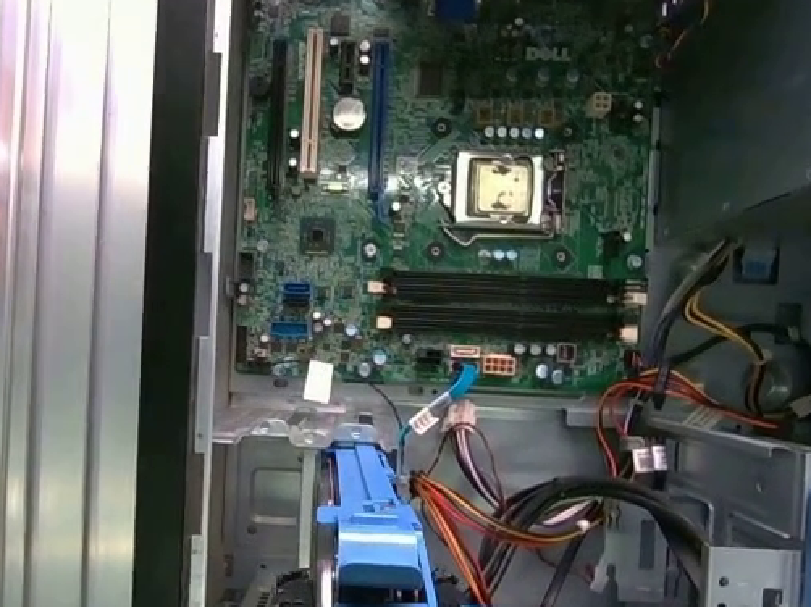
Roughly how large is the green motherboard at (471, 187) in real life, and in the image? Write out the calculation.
Actual span ≈ 24.4 cm
Edges: (242, 175), (647, 197)
Span in pixels = √((647 - 242)² + (197 - 175)²) = 406 px
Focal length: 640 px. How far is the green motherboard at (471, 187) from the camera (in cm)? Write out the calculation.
Distance = focal length · actual span / span in pixels = 640 · 24.4 / 406 = 38.5 cm
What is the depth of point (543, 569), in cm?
39.4
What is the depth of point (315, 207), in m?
0.389
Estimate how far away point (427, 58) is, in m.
0.385
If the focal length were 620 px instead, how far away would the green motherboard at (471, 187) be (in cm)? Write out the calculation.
Distance = focal length · actual span / span in pixels = 620 · 24.4 / 406 = 37.3 cm
